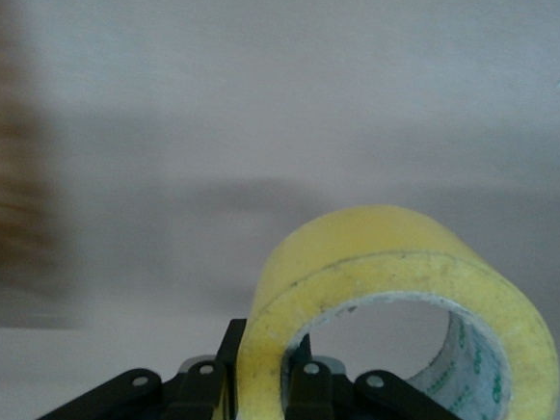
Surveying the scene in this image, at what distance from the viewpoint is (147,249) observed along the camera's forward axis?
12.12 inches

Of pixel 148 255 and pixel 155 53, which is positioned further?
pixel 148 255

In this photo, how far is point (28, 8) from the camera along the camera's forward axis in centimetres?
26.0

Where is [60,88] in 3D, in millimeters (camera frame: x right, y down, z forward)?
(-158, -88, 274)

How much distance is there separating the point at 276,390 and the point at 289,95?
0.202 m

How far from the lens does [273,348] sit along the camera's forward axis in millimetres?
126

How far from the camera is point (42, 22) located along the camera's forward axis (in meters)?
0.262

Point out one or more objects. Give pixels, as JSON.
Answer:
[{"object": "tape", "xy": [404, 303]}]

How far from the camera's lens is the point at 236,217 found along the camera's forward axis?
29.7cm

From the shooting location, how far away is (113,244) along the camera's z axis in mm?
307

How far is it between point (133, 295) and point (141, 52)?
19.3 centimetres

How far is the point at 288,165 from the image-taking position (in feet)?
0.931

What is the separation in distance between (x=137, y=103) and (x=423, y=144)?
0.213 metres

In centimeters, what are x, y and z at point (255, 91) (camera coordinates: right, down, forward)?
(-1.7, -8.5, 26.9)

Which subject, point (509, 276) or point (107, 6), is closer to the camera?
point (107, 6)

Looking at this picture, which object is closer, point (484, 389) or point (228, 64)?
point (484, 389)

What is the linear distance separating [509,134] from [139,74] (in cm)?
27.3

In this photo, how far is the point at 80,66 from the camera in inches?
10.60
